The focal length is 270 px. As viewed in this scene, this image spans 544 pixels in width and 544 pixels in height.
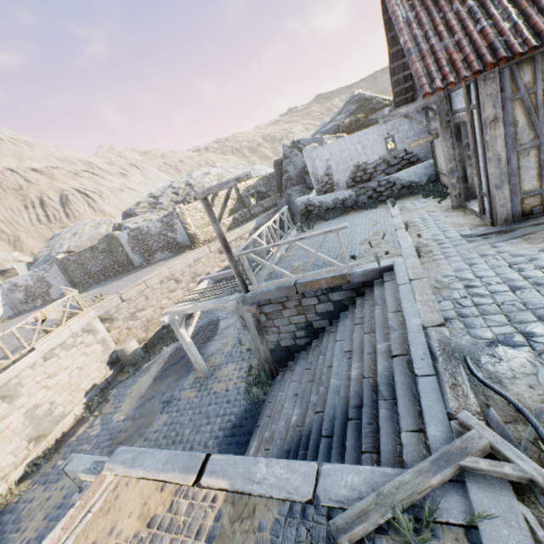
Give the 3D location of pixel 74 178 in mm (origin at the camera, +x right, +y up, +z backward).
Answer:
(-41073, 19521, -56531)

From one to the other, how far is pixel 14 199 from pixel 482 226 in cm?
6768

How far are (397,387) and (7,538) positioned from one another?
11.1 m

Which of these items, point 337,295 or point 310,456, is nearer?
point 310,456

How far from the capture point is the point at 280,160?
24.0m

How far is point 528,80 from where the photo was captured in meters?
4.58

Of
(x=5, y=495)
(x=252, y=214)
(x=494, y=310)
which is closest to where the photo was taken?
(x=494, y=310)

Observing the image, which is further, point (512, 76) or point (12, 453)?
point (12, 453)

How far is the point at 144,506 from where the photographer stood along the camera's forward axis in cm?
302

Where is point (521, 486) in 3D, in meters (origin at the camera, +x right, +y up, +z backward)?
(1.84, -1.59, -2.01)

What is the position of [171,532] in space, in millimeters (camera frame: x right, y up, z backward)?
(-988, -2555, -2668)

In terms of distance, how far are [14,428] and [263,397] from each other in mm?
8931

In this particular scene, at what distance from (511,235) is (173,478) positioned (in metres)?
6.74

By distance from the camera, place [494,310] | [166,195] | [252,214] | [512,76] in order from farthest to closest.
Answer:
[166,195] > [252,214] > [512,76] > [494,310]

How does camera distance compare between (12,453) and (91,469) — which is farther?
(12,453)

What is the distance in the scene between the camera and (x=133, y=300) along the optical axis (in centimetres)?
1481

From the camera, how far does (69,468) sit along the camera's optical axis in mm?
4410

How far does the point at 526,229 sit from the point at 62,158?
92736 millimetres

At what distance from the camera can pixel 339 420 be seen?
4.09 meters

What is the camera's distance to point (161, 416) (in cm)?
943

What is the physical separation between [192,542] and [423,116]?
12815mm

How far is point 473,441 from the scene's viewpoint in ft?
7.27

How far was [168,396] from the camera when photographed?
10.4 metres
